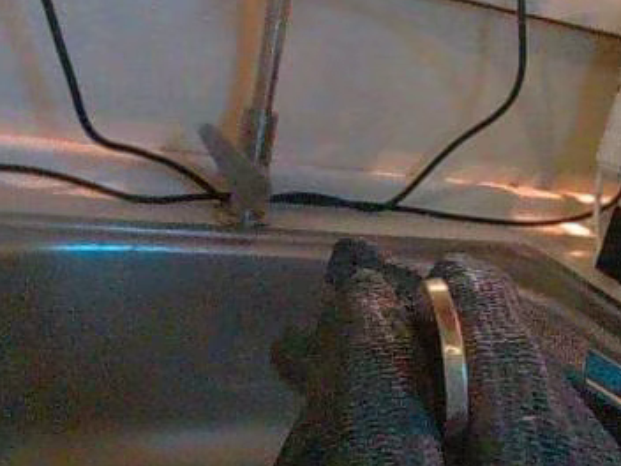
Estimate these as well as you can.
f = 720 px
nearer the camera, the surface at (237, 92) or the surface at (567, 154) = The surface at (237, 92).
direct distance the surface at (173, 193)–the surface at (538, 279) = 30 cm.
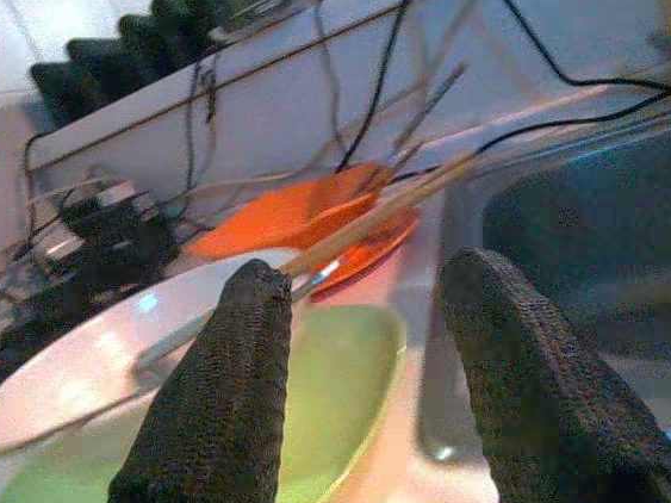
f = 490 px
nearer the camera, the surface at (532, 497) or the surface at (633, 303) = The surface at (532, 497).
direct distance the surface at (176, 113)–the surface at (533, 136) = 45 cm.
